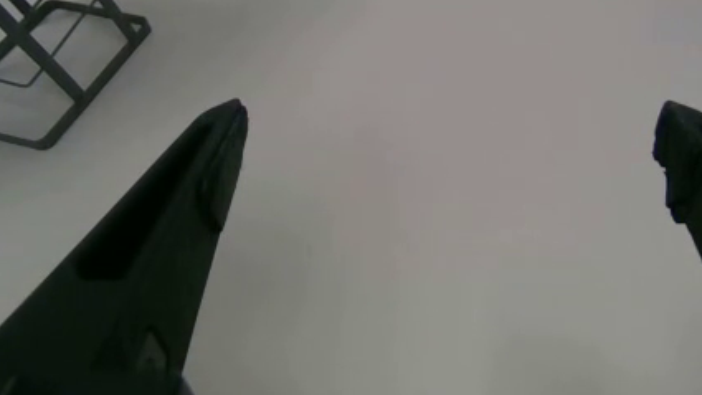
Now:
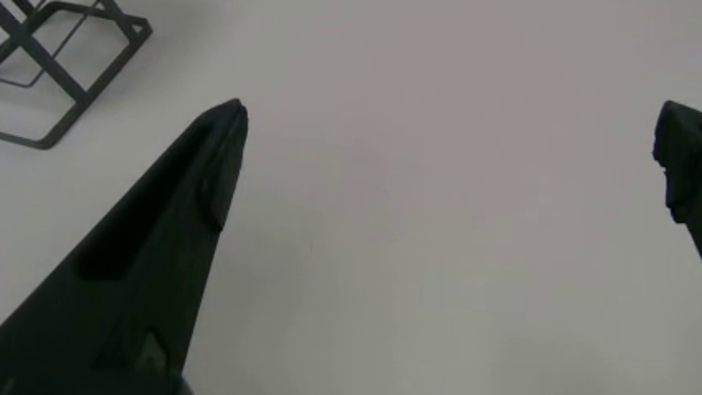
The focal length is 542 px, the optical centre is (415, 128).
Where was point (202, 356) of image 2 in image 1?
[203, 358]
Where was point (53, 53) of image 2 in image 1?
[51, 52]
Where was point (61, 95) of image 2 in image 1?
[60, 94]
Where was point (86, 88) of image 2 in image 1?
[85, 87]
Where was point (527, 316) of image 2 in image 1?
[531, 316]
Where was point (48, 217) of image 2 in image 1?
[47, 218]
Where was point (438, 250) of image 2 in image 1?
[441, 250]
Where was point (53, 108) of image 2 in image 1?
[52, 108]
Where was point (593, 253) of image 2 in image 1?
[597, 253]
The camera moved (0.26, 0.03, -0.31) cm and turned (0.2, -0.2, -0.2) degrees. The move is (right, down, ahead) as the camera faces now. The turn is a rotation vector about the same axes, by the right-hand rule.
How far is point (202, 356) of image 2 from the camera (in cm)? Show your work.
Match in image 1: (203, 358)
Lens distortion: small
With the camera's turn undone = (203, 358) rotated by (-0.2, 0.2, 0.2) degrees = (204, 359)
Shift in y = 359 - 356 = 3 px, too small to triangulate
Depth by eye ≈ 32.8 cm
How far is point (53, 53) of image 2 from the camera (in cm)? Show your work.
Match in image 1: (51, 52)
Lens distortion: small
With the camera's turn undone = (51, 52) rotated by (-0.2, 0.2, 0.2) degrees = (54, 53)
Shift in x = 54 - 53 = 1 px, too small to triangulate
Depth by eye ≈ 47.1 cm
